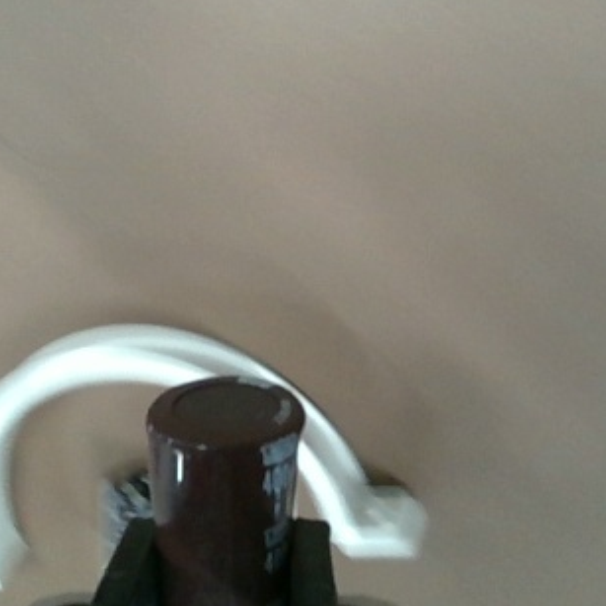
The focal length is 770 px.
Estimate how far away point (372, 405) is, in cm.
27.5
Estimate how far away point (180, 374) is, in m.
0.267
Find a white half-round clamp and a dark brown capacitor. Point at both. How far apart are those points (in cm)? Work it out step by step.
White half-round clamp: at (378, 520), depth ≈ 27.3 cm
Dark brown capacitor: at (224, 435), depth ≈ 13.4 cm
Gap in the image plane ≈ 7.2 cm
Depth gap = 27.3 - 13.4 = 13.9 cm
Distance = √(gap in the image plane² + depth gap²) = √(7.2² + 13.9²) = 15.7 cm
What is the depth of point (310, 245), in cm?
25.7
